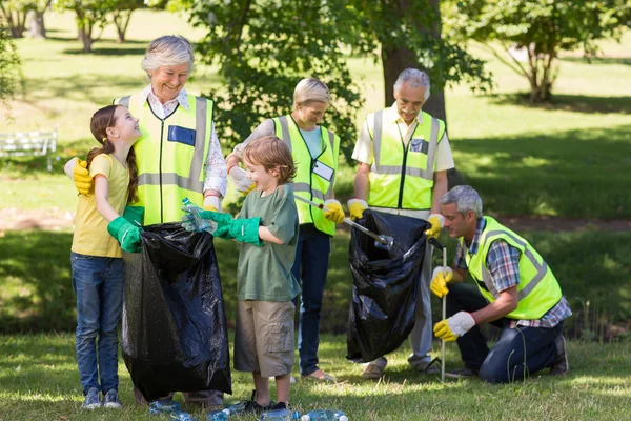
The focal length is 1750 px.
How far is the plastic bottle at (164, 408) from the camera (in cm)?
804.1
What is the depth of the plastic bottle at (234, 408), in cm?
801.9
